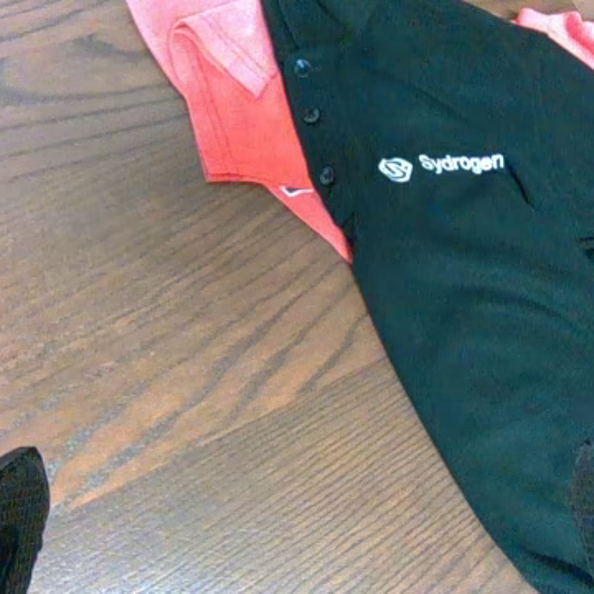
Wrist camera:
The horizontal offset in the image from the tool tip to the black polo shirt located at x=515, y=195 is five inches to the right.
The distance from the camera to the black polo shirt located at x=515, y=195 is fourteen inches.
